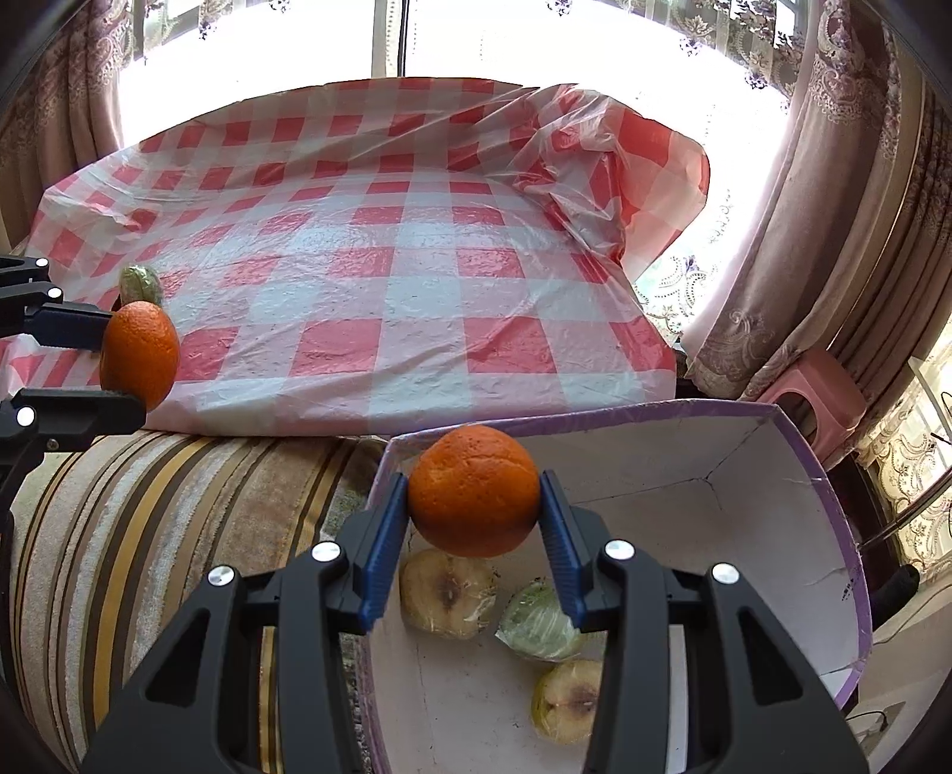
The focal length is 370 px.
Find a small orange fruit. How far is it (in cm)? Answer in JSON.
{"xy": [474, 484], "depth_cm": 10.0}
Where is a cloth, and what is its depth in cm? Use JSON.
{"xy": [368, 256], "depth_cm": 30.4}
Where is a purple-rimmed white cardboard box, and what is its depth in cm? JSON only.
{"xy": [702, 484], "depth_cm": 30.0}
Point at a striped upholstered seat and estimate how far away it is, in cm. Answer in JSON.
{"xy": [266, 509], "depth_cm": 15.3}
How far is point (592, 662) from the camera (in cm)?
17.6
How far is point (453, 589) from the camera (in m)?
0.208
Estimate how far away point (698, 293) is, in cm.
95.0
